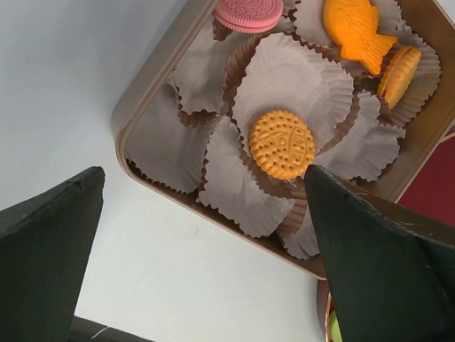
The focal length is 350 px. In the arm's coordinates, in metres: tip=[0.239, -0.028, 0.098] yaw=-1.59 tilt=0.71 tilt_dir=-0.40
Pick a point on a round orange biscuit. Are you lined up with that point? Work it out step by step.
Round orange biscuit: pixel (282, 147)
Where the gripper would land if lowered straight down: (167, 132)
Gap right in the picture ≈ 0.075 m
Gap up in the picture ≈ -0.012 m
Picture right, in the arm's axes = (cos(yaw), sin(yaw)) = (cos(-1.59), sin(-1.59)) = (-0.019, -1.000)
Picture up, in the arm's axes = (-sin(yaw), cos(yaw)) = (1.000, -0.019)
Move = gap right × picture right + gap up × picture up = 0.075 × (-0.019, -1.000) + (-0.012) × (1.000, -0.019) = (-0.013, -0.075) m
Goal = tip + move = (0.239, -0.028) + (-0.013, -0.075) = (0.226, -0.103) m
Distance to move = √((-0.013)² + (-0.075)²) = 0.076 m
Lined up (within 0.02 m)? 0.076 ≥ 0.02, so no
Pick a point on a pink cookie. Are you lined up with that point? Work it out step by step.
Pink cookie: pixel (251, 7)
Where the gripper would land if lowered straight down: (167, 132)
Gap right in the picture ≈ 0.048 m
Gap up in the picture ≈ 0.076 m
Picture right, in the arm's axes = (cos(yaw), sin(yaw)) = (cos(-1.59), sin(-1.59)) = (-0.019, -1.000)
Picture up, in the arm's axes = (-sin(yaw), cos(yaw)) = (1.000, -0.019)
Move = gap right × picture right + gap up × picture up = 0.048 × (-0.019, -1.000) + 0.076 × (1.000, -0.019) = (0.075, -0.049) m
Goal = tip + move = (0.239, -0.028) + (0.075, -0.049) = (0.314, -0.077) m
Distance to move = √(0.075² + (-0.049)²) = 0.090 m
Lined up (within 0.02 m)? 0.090 ≥ 0.02, so no
